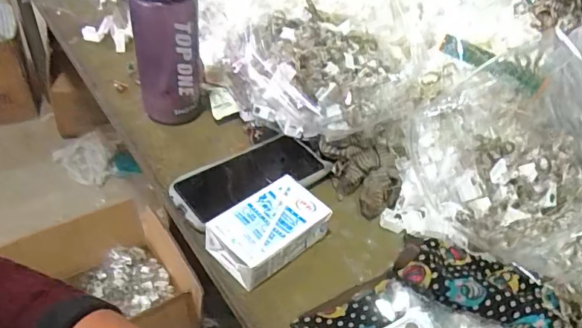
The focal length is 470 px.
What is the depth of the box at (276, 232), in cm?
45.6
